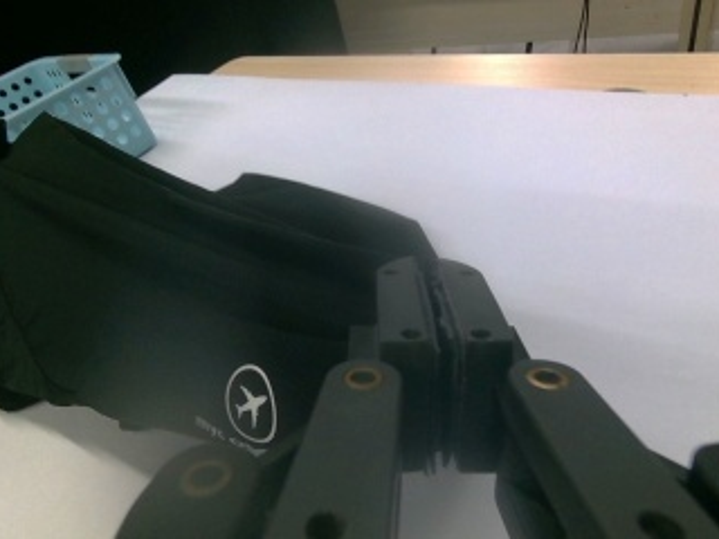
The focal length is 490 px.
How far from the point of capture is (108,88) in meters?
0.440

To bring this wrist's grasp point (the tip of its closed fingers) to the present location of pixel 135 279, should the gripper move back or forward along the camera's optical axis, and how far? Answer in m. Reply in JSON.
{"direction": "forward", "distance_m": 0.075}

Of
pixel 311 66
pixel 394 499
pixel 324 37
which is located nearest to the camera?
pixel 394 499

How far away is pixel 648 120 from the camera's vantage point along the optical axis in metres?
0.287

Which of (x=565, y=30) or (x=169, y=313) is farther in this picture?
(x=565, y=30)

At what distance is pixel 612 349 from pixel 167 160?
40.5 cm

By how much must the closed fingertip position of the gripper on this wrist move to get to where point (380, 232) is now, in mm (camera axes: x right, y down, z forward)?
(-2, -26, 145)

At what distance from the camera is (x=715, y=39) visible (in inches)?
45.81

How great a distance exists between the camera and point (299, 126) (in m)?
0.425

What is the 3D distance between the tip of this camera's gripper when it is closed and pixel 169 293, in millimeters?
108

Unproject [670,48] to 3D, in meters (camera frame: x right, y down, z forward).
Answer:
(0.811, -0.577, 1.226)

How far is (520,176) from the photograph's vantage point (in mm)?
286

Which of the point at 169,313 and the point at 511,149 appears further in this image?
the point at 511,149

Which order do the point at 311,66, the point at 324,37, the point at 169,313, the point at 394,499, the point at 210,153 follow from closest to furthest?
the point at 394,499 < the point at 169,313 < the point at 210,153 < the point at 311,66 < the point at 324,37

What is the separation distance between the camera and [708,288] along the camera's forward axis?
7.65 inches

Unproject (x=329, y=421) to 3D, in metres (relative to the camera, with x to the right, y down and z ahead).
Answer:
(-0.004, 0.019, 0.061)

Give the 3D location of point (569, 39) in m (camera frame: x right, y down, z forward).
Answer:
(0.591, -0.647, 1.338)

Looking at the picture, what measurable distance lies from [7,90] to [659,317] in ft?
2.118

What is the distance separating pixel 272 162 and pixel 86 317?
0.730ft

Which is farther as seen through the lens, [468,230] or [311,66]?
[311,66]

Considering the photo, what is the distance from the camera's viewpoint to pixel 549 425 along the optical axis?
0.191 feet

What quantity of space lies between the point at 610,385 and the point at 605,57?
333mm

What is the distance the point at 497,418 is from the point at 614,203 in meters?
0.210

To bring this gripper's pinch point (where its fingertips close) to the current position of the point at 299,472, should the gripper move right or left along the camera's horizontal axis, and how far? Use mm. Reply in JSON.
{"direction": "left", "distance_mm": 20}

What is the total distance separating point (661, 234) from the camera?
0.222 m

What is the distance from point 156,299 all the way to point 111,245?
2.8cm

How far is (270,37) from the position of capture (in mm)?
1096
